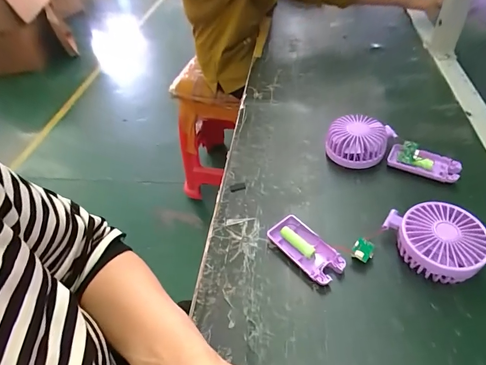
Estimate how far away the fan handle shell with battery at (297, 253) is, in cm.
38.3
